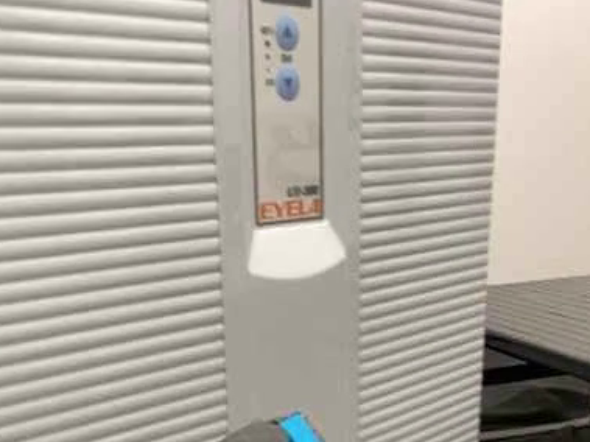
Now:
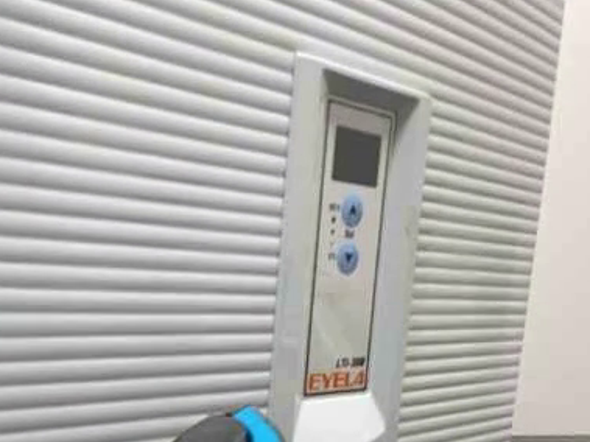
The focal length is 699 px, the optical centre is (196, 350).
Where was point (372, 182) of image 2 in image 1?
[306, 2]
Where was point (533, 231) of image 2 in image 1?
[495, 45]
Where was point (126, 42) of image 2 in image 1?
out of view
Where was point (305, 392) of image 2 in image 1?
[258, 222]
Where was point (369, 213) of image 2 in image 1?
[306, 35]
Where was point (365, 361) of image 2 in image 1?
[318, 189]
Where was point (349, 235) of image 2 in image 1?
[286, 60]
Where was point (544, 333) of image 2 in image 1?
[554, 179]
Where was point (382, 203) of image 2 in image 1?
[319, 23]
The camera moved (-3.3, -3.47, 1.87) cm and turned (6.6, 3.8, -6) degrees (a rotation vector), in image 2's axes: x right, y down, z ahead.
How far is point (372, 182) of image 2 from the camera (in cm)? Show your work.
Match in image 1: (306, 2)
Lens distortion: small
Without the rotation = (306, 2) rotated by (-6.6, -3.8, 6) degrees = (284, 110)
Disparity in x = 284 − 372 = -88 px
Pixels from centre = 284 − 196 = 88 px
Depth = (focal length × move right − pixels from centre × move ahead) / disparity = (699 × (-3.3) − 88 × 1.87) / (-88) = (-2306.7 − 164.56) / (-88) = -2471.26 / (-88) = 28.1 cm
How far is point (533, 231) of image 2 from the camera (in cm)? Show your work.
Match in image 1: (495, 45)
Lens distortion: small
Without the rotation = (495, 45) rotated by (-6.6, -3.8, 6) degrees = (455, 171)
Disparity in x = 455 − 533 = -78 px
Pixels from centre = 455 − 196 = 259 px
Depth = (focal length × move right − pixels from centre × move ahead) / disparity = (699 × (-3.3) − 259 × 1.87) / (-78) = (-2306.7 − 484.33) / (-78) = -2791.03 / (-78) = 35.8 cm
